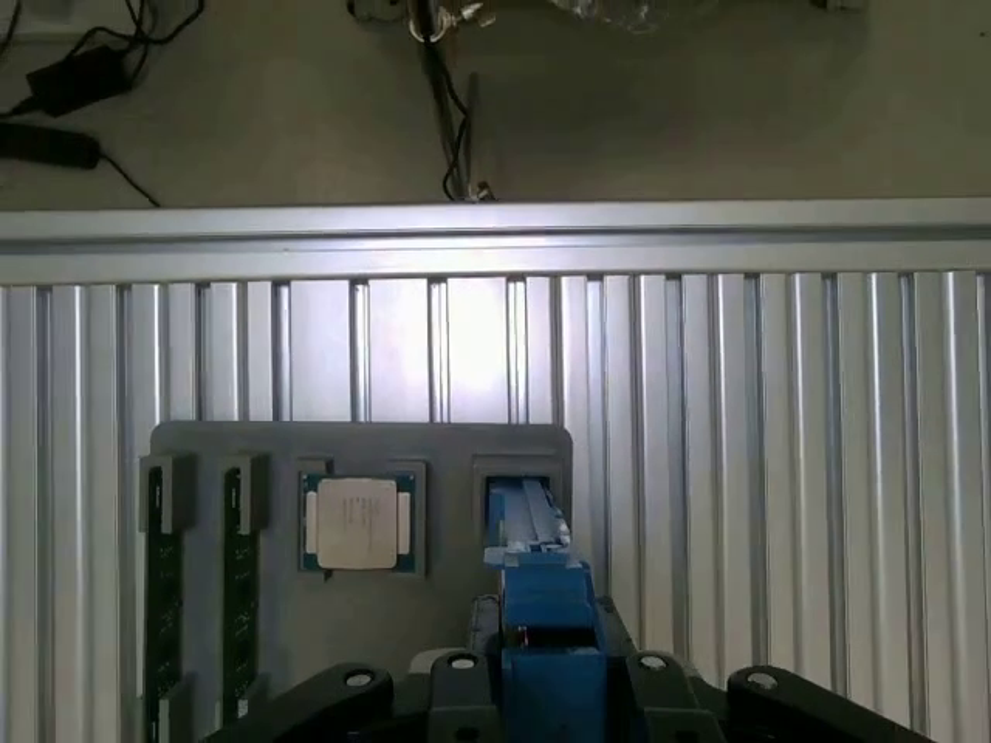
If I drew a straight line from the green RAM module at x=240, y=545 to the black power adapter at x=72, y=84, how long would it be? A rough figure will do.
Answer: 126 cm
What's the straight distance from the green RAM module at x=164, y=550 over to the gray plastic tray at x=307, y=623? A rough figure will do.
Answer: 7 cm
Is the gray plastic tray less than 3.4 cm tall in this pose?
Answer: yes
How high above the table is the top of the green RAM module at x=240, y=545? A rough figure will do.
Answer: 3 cm
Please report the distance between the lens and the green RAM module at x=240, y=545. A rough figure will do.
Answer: 28 cm
